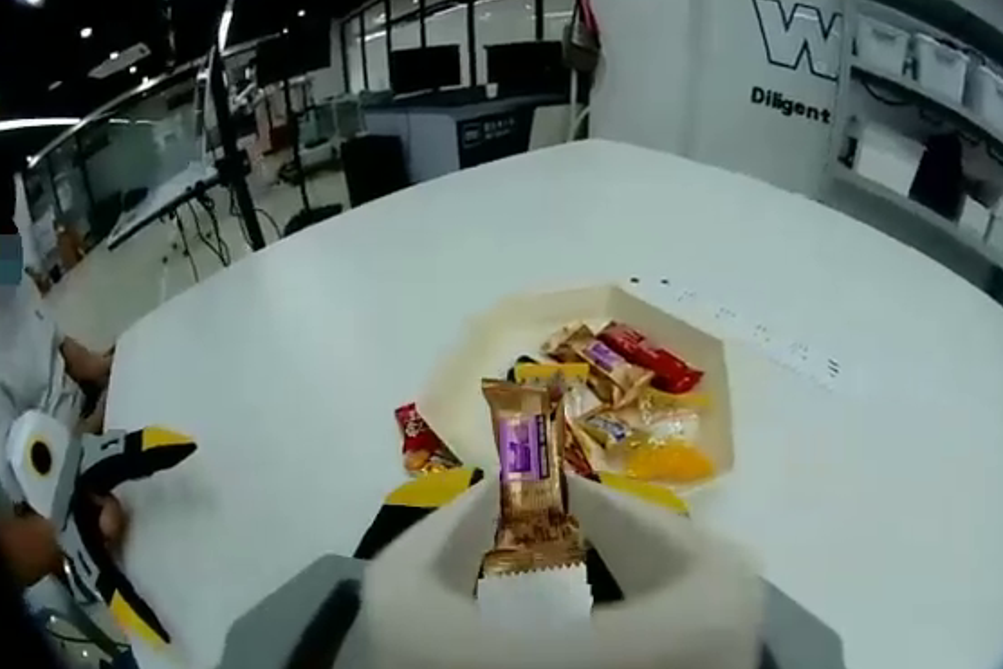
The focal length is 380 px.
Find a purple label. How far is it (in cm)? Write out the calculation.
Position in the image: (520, 435)
Endpoints: (500, 450), (545, 447)
Span in the image = √((545 - 500)² + (450 - 447)²) = 45 px
Physical span ≈ 1.7 cm
Distance from the camera = focal length × physical span / span in the image = 380 × 1.7 / 45 = 14.4 cm
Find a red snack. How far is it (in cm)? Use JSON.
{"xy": [677, 377], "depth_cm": 26.0}
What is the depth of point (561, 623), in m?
0.14
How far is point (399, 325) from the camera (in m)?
0.34
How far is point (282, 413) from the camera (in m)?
0.25
